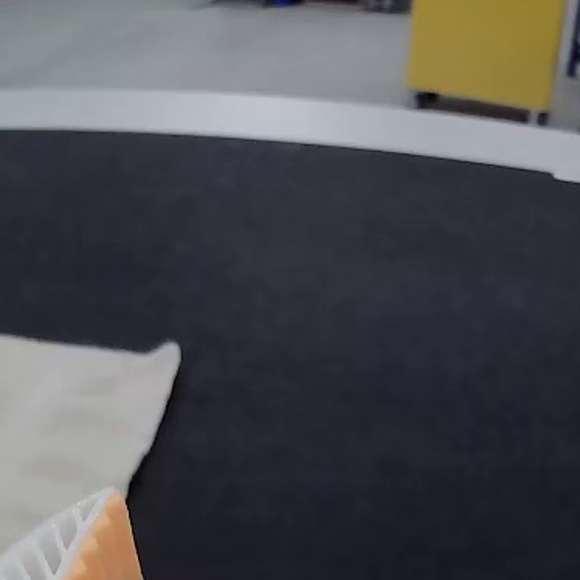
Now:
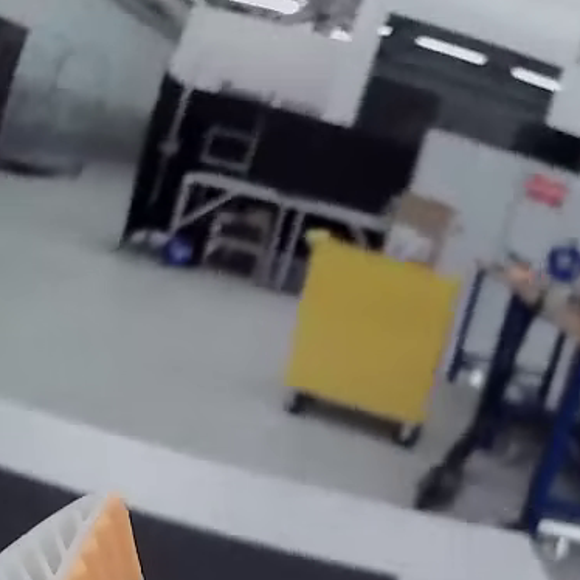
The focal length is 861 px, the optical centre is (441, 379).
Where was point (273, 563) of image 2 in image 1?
[421, 167]
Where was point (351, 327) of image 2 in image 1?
[465, 24]
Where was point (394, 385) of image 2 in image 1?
[516, 74]
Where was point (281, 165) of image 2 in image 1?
out of view
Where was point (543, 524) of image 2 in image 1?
out of view
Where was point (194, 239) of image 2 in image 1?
out of view
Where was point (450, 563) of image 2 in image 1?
out of view
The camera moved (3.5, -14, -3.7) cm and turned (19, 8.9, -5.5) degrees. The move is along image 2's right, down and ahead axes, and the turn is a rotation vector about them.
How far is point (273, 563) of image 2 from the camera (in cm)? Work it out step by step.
Match in image 1: (421, 167)
Lens distortion: too large to triangulate
Estimated depth ≈ 92.0 cm
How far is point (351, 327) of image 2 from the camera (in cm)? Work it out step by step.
Match in image 1: (465, 24)
Lens distortion: too large to triangulate
Estimated depth ≈ 420.4 cm
